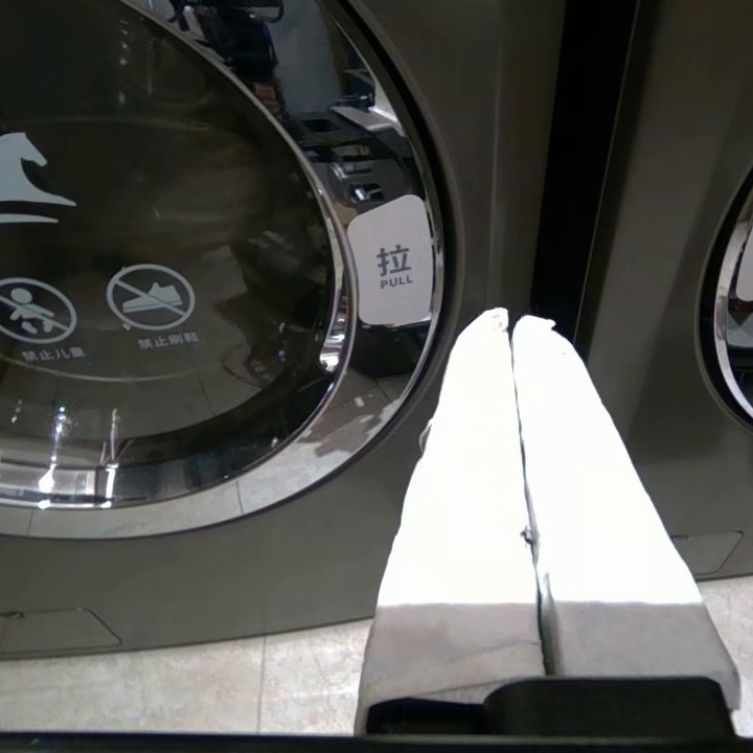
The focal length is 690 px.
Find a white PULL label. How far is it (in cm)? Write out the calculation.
Location: (393, 261)
Opposite edges: (357, 270), (433, 257)
Span in the image = √((433 - 357)² + (270 - 257)²) = 77 px
Real span ≈ 5.0 cm
Depth = focal length · real span / span in the image = 690 · 5.0 / 77 = 44.8 cm
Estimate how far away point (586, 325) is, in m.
0.56
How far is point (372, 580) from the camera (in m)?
0.79
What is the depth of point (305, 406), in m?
0.53
